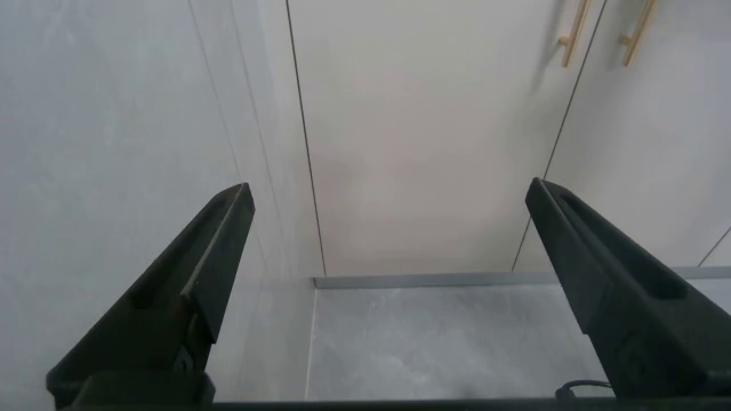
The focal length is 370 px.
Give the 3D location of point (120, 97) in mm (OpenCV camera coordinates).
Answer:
(-125, -58, 189)

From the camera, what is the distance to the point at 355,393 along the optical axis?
0.735 meters

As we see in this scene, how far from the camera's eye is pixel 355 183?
2.117 ft

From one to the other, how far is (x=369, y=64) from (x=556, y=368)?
714 mm

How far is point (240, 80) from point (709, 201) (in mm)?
857

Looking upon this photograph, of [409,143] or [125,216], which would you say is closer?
[125,216]

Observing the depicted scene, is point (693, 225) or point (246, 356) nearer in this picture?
point (246, 356)

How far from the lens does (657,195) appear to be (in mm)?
690

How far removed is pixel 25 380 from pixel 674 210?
0.932 meters

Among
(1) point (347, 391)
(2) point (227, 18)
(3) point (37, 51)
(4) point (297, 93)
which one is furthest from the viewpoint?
(1) point (347, 391)

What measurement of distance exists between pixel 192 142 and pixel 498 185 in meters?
0.535

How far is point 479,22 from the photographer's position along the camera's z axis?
1.572ft

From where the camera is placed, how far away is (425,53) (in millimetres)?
503

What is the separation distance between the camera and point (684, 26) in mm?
493

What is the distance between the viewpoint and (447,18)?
47.4 cm

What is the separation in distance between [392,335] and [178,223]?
0.662m

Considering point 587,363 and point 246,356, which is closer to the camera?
point 246,356

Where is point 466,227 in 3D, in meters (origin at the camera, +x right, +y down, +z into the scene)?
(0.199, 0.034, 0.732)

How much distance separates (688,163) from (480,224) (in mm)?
365

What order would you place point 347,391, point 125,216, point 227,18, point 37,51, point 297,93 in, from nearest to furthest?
point 37,51 → point 125,216 → point 227,18 → point 297,93 → point 347,391

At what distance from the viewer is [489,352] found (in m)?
0.801

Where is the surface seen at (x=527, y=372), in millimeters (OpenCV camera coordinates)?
(337, 337, 770)

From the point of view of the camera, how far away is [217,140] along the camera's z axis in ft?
1.028
